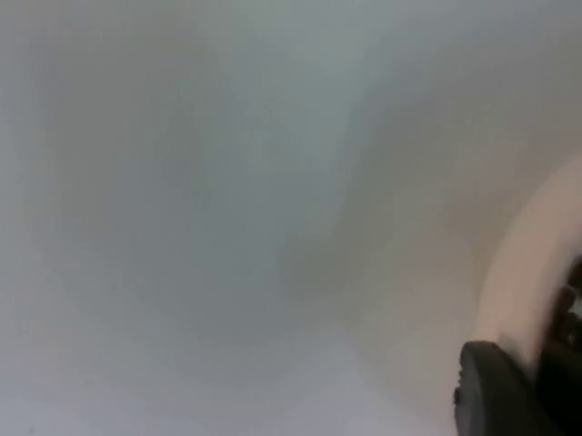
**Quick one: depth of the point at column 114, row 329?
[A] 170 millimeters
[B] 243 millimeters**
A

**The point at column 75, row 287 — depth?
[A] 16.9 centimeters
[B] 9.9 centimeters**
A

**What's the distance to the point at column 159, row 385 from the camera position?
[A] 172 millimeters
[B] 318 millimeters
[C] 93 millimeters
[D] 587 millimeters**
A

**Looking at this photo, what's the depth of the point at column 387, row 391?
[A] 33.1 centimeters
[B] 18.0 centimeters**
B

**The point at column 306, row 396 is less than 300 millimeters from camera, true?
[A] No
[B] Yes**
B

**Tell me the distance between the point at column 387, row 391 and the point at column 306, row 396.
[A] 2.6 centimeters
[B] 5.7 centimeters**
A

